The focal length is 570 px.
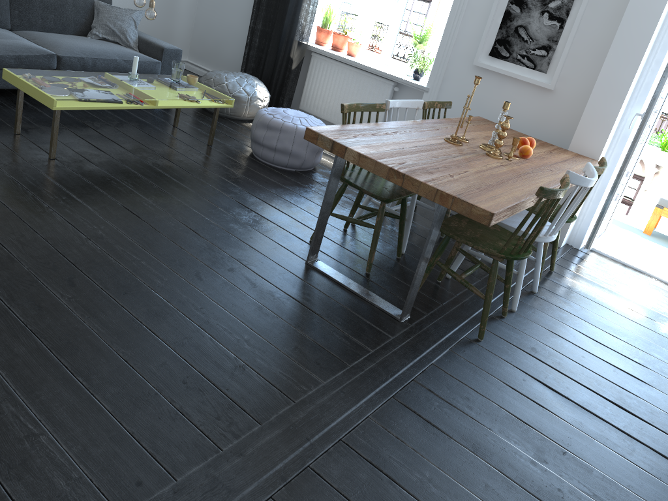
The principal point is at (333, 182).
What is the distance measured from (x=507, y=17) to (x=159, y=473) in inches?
161

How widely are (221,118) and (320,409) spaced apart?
11.9 feet

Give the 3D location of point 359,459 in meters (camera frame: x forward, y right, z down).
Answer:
(1.88, 0.08, 0.91)

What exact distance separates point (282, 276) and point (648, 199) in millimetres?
10875

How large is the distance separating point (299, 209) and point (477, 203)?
1565 millimetres

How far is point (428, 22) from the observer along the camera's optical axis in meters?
5.50

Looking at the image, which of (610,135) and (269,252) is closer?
(269,252)

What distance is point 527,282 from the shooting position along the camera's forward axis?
3.58 m

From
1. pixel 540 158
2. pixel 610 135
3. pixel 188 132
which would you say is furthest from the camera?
pixel 188 132

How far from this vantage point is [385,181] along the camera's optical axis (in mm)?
3268

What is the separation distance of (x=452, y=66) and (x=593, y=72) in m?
1.13

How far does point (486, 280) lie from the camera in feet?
11.3

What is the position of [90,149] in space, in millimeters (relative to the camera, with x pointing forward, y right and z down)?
(3745, -1589, -215)

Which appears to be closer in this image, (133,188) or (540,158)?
(133,188)

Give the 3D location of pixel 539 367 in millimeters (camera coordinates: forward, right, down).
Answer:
(2688, 960, 869)

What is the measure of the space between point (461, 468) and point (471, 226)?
1.26 m

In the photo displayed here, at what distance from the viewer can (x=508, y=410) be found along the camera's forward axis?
2.32 meters

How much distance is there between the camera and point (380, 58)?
584cm

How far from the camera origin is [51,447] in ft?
5.30

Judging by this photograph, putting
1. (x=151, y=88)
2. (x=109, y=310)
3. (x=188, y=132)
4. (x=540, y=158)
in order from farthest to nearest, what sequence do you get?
(x=151, y=88), (x=188, y=132), (x=540, y=158), (x=109, y=310)

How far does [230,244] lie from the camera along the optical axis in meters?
3.03

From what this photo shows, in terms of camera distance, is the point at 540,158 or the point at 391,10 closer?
the point at 540,158

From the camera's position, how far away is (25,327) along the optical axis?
6.69 ft
